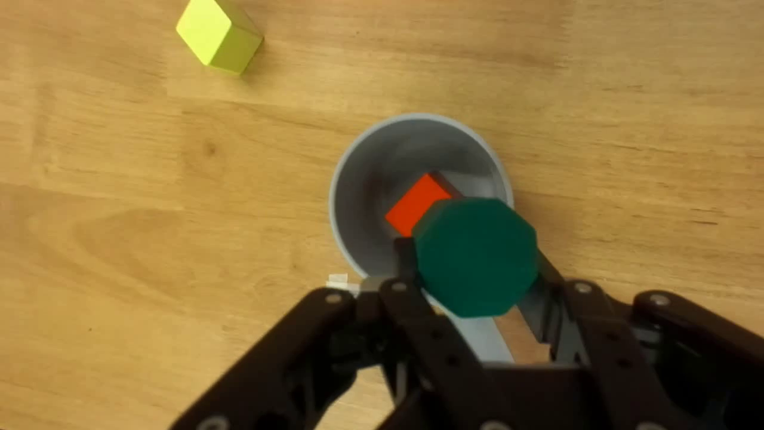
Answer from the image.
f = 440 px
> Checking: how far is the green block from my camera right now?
It's 5.7 in away.
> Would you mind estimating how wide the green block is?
Looks like 1.6 in.
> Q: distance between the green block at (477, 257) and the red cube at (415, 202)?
Best guess: 3.2 in.
